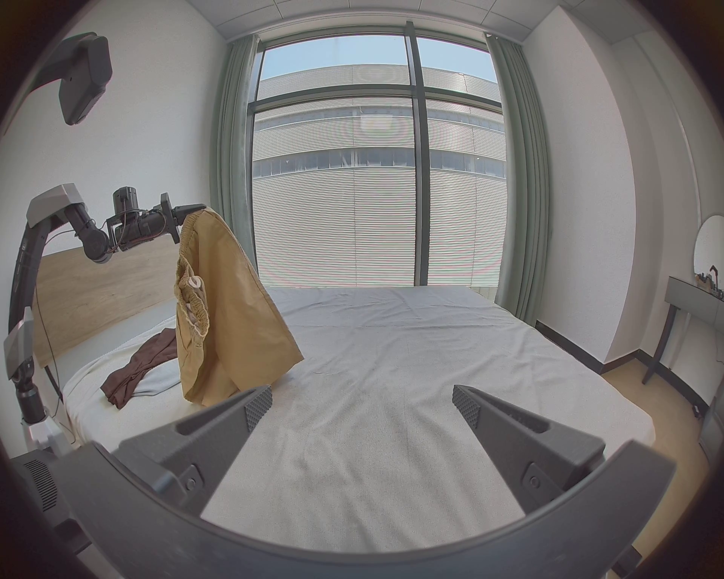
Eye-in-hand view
### Camera-to-point at column 388, row 278 range? (in meters) Use a full sentence.
From the viewpoint of this photo, the point at column 388, row 278 is 1.61 m away.

### Camera-to-point at column 350, row 143 range? (in meters) Use a full sentence.
From the viewpoint of this photo, the point at column 350, row 143 is 1.35 m away.

### Camera-to-point at column 456, row 302 range? (in meters) Use a full sentence.
From the viewpoint of this photo, the point at column 456, row 302 is 1.08 m away.

### Camera-to-point at column 432, row 279 range? (in meters) Use a full sentence.
From the viewpoint of this photo, the point at column 432, row 279 is 1.50 m away.

### Camera-to-point at column 261, row 181 range? (in meters) Use a full sentence.
From the viewpoint of this photo, the point at column 261, row 181 is 1.43 m away.

### Camera-to-point at column 509, row 212 range? (in meters) Use a full sentence.
From the viewpoint of this photo, the point at column 509, row 212 is 1.24 m away.

### Let me know the depth of the point at column 356, row 345. (in meters) Use a full sentence.
The photo places the point at column 356, row 345 at a depth of 0.68 m.

